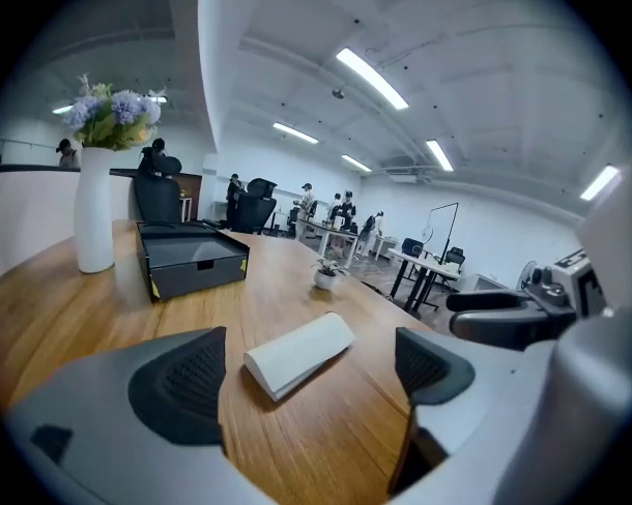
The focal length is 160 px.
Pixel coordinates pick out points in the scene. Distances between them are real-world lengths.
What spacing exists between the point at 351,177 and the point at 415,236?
3347mm

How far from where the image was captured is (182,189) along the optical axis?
3.324 meters

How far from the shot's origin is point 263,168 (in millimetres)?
4286

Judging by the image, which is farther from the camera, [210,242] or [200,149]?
[200,149]

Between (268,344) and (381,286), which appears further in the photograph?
(381,286)

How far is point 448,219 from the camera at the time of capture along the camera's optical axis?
3.681 metres

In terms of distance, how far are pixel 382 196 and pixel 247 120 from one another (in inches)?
210.05

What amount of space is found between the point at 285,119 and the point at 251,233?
4040 millimetres

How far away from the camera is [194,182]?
344.6 cm

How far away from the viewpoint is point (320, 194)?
550.3cm

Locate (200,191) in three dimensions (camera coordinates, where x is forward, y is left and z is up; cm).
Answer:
(358.6, 318.4, 169.8)

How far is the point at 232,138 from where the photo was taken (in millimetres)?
3538

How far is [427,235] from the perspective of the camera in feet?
6.639

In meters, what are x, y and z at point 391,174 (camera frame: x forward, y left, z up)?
(5.126, -2.764, 2.885)

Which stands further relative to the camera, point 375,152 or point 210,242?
point 375,152

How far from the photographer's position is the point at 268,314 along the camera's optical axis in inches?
10.09

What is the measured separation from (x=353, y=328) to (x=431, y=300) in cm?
310.9

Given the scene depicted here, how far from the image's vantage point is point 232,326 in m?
0.203

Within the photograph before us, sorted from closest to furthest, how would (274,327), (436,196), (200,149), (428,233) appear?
(274,327) < (428,233) < (200,149) < (436,196)

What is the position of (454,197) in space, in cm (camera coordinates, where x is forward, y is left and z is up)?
(397.5, -447.8, 181.1)

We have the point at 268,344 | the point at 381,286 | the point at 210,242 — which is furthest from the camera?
the point at 381,286

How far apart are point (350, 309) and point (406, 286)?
3.373 metres

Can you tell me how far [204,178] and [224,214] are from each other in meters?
1.174
